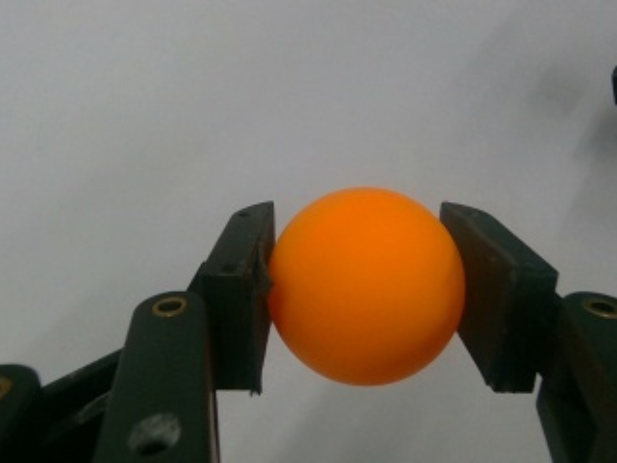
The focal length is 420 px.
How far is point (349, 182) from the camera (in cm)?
22.4
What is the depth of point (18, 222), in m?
0.192
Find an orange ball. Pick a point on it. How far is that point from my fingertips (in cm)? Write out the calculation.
Where the fingertips would meet: pixel (352, 255), depth ≈ 11.2 cm
Orange ball: pixel (367, 296), depth ≈ 7.8 cm
Ahead = object depth - fingertip depth = 7.8 - 11.2 = -3.4 cm
Right of the fingertips ≈ 0.0 cm
Down from the fingertips ≈ 0.6 cm
Straight-line distance = √(ahead² + right² + down²) = √((-3.4)² + 0.0² + 0.6²) = 3.5 cm
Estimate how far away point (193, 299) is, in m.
0.074
